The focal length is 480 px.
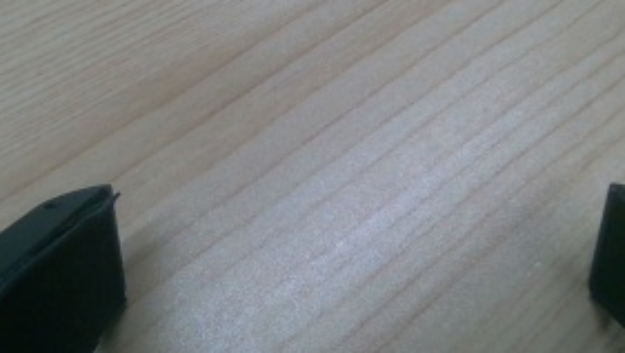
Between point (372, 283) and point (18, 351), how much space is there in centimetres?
6.2

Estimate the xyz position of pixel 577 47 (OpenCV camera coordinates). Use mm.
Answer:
(68, -33, 124)

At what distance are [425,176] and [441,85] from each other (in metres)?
0.026

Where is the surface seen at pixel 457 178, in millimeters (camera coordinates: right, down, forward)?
(32, 0, 107)

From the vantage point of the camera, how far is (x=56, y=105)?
0.115 m

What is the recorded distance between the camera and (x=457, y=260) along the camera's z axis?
9.9 centimetres

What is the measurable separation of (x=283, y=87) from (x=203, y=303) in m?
0.054

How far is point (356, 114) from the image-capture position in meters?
0.114

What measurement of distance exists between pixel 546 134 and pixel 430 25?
0.040m

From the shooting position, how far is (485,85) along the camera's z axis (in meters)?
0.119

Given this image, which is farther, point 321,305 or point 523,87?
point 523,87

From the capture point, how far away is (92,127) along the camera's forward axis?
112 millimetres

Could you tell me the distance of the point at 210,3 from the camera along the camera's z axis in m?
0.130

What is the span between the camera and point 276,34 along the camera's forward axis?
12.5 centimetres

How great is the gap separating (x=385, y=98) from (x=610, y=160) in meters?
0.053

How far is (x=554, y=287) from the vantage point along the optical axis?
0.318 feet

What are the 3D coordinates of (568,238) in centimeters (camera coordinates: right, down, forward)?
(5.4, 1.3, 10.1)

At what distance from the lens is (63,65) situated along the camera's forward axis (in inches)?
4.72

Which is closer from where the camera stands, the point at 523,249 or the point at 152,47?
the point at 523,249

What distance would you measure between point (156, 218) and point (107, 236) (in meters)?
0.023
